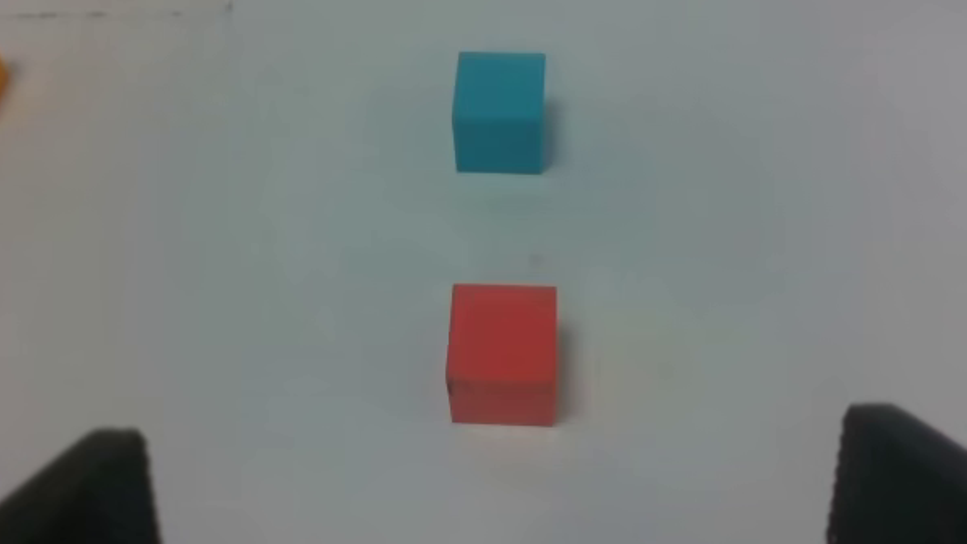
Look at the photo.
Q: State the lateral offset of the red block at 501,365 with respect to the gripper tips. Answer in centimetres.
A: 1.7 cm to the right
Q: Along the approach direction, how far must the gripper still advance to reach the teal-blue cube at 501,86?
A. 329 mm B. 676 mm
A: A
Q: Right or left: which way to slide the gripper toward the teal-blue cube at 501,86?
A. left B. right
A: B
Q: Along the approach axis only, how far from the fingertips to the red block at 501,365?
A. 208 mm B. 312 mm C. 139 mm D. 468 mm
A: A
